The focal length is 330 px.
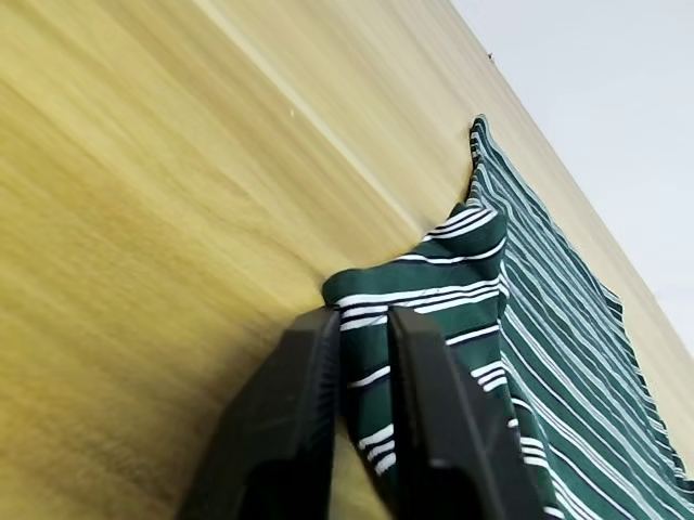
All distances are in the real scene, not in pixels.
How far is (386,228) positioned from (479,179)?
0.497 ft

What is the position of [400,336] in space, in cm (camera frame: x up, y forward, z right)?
(-1.3, 7.7, 1.1)

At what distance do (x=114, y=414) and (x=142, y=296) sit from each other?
2.5 cm

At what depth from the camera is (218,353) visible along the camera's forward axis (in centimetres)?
8.2

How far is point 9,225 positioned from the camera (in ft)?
0.200

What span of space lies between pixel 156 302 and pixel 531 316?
0.207m

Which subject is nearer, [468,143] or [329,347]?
[329,347]

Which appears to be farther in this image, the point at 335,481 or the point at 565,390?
the point at 565,390

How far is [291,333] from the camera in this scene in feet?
0.295

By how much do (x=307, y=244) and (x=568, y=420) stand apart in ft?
0.577

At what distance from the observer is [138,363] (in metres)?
0.069

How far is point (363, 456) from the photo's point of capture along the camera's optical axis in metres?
0.092

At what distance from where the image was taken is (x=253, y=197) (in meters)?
0.107

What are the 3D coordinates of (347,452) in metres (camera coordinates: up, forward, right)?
(-0.047, 0.090, -0.001)

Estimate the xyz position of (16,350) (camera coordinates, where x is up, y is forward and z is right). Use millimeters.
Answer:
(-12, 55, -57)

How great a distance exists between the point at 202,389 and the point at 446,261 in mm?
115

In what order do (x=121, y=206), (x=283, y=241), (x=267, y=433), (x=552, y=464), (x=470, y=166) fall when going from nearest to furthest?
(x=267, y=433) < (x=121, y=206) < (x=283, y=241) < (x=552, y=464) < (x=470, y=166)

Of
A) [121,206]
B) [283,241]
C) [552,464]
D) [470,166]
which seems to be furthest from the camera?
[470,166]

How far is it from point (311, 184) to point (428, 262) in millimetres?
60

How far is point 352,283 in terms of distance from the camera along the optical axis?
0.365ft

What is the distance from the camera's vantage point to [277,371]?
0.070 metres

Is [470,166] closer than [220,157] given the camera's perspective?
No

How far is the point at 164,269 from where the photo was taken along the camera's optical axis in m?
0.080
